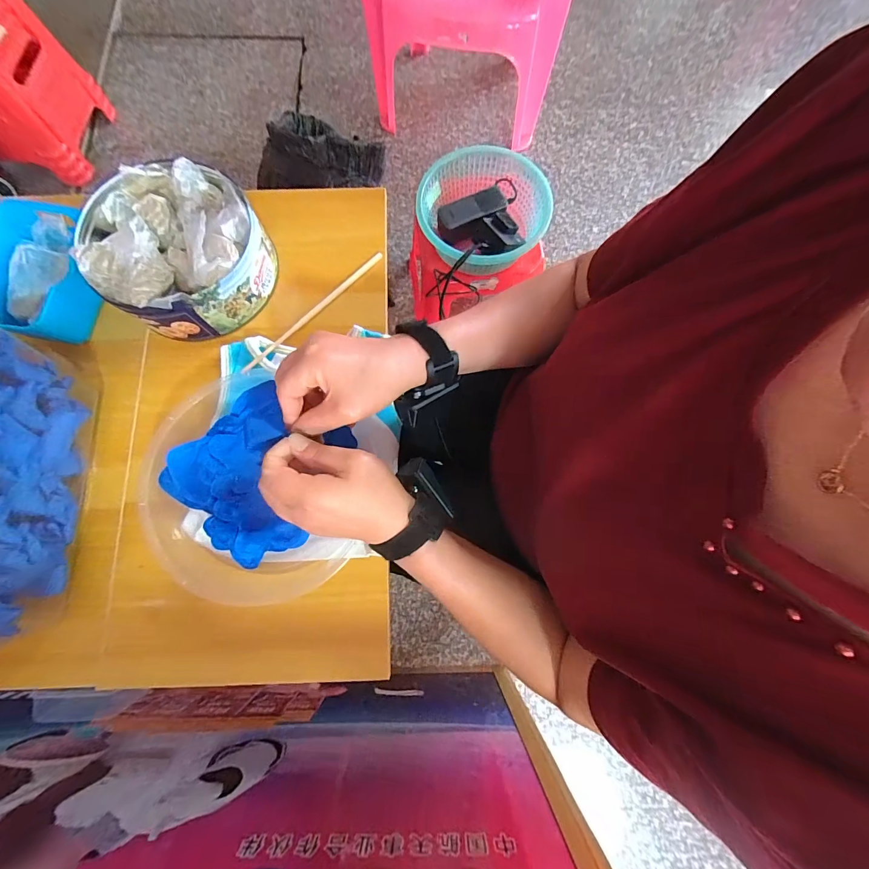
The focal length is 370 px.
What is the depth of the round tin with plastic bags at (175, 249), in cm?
43.3
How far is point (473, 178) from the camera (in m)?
0.68
